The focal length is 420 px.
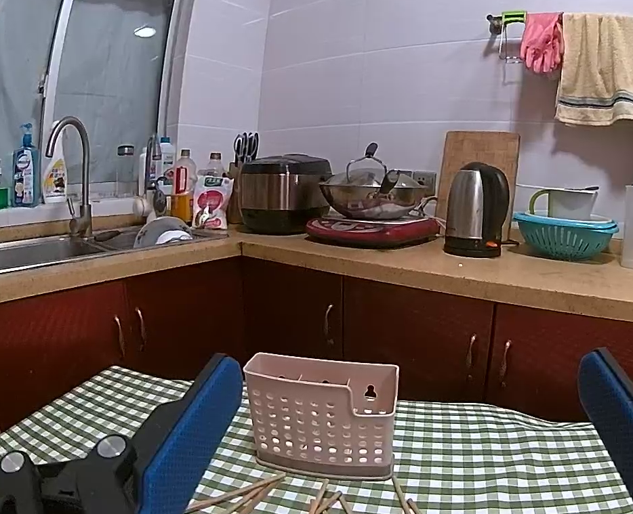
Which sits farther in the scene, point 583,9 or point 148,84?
point 148,84

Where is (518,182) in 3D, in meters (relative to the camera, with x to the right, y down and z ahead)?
(0.636, -0.239, 1.197)

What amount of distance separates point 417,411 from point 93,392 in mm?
596

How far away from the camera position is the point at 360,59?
1.505 m

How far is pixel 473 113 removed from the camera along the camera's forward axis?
125.9cm

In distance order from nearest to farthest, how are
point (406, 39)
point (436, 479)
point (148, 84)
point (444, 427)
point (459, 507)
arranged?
point (459, 507)
point (436, 479)
point (444, 427)
point (406, 39)
point (148, 84)

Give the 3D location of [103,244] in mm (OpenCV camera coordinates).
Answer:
(-654, -32, 1146)

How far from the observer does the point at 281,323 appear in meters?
1.137

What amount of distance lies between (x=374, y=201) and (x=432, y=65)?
613mm

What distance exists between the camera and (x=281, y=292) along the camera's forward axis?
1118mm

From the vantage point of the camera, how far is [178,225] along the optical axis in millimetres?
1216

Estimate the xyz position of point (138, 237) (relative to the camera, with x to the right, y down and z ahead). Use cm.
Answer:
(-53.9, -5.3, 116.9)

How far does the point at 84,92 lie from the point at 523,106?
1640 mm

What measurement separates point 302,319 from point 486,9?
117.8 cm

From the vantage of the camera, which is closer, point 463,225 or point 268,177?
point 463,225

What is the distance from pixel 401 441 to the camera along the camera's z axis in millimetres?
568

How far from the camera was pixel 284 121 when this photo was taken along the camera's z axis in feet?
5.860

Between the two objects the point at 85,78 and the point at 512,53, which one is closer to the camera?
the point at 512,53

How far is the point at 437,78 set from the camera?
132.0 centimetres

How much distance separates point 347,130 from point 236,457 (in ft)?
4.349

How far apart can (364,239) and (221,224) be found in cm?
57.0

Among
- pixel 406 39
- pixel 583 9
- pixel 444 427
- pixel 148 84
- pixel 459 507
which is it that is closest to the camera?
pixel 459 507

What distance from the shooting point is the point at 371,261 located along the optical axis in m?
0.941
